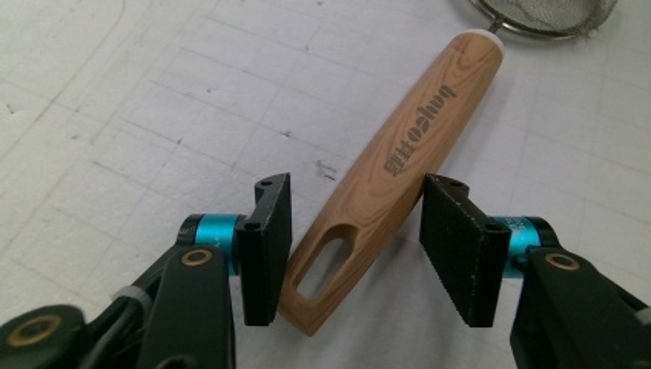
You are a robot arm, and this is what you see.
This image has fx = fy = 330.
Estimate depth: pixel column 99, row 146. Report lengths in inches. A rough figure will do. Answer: 5 inches.
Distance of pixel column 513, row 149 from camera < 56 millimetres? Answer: No.
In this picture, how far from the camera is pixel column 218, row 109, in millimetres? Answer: 130 millimetres.
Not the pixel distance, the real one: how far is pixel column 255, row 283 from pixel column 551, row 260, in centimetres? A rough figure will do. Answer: 6 centimetres.
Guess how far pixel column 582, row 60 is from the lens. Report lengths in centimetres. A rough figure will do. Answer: 14 centimetres.
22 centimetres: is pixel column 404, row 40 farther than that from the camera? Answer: No.
